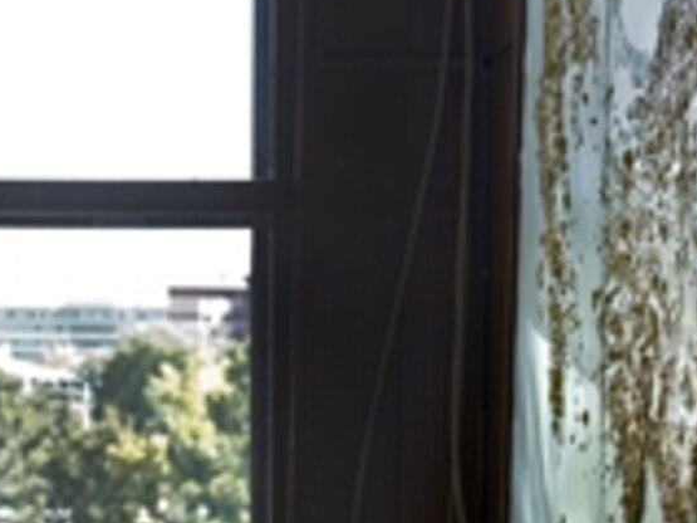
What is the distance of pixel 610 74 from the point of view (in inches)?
51.9

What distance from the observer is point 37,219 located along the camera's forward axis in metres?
2.57

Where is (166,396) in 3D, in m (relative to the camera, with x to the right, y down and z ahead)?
(-0.34, 0.25, 2.62)

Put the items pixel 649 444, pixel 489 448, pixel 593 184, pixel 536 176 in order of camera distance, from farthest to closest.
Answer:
pixel 489 448 > pixel 536 176 > pixel 593 184 > pixel 649 444

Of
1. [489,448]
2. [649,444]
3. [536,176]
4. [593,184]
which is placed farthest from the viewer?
[489,448]

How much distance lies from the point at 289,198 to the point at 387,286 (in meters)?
0.24

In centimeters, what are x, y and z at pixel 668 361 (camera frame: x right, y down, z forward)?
(24, 7, 105)

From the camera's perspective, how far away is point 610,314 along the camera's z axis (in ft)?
4.25

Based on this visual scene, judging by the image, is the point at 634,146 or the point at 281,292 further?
the point at 281,292

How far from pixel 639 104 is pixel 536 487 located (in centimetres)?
81

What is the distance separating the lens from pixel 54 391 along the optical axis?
8.55 feet

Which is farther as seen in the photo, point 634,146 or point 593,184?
point 593,184

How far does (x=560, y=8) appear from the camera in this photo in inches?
65.3

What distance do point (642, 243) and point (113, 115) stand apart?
163cm

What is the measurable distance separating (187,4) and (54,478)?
36.6 inches

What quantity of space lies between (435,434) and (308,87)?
656 millimetres

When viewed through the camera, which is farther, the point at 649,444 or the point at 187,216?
the point at 187,216

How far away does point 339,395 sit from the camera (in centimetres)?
250

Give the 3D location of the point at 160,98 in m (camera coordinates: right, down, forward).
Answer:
(-0.35, -0.31, 2.61)

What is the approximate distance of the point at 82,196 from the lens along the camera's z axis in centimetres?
254

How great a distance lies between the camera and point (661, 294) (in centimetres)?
108

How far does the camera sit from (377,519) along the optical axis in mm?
2497

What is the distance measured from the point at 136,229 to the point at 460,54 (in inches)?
26.5
